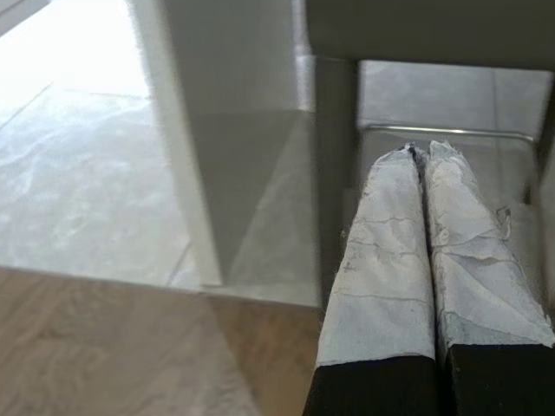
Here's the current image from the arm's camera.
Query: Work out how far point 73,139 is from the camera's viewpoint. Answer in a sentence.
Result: Point 73,139 is at a depth of 140.0cm.
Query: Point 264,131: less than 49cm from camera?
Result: No.
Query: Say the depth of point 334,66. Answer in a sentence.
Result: Point 334,66 is at a depth of 56.3cm.
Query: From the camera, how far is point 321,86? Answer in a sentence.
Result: The distance between the lens and point 321,86 is 57.9cm.
